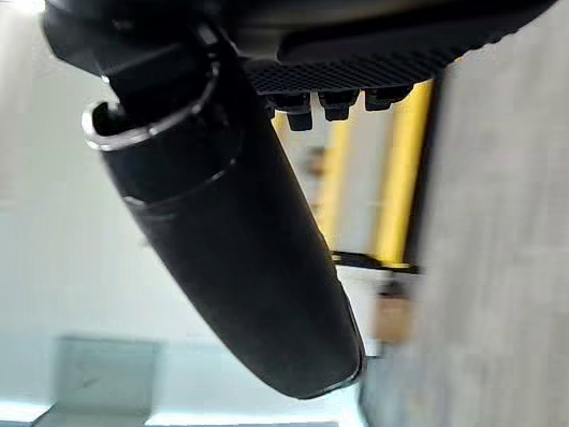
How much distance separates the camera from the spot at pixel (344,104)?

12.5 cm

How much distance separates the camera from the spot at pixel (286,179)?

7.8 cm

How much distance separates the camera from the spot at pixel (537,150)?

93.3 cm

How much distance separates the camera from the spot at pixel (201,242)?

7.6 cm

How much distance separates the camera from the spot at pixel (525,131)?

98.9 cm

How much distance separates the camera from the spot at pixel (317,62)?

7.5 cm

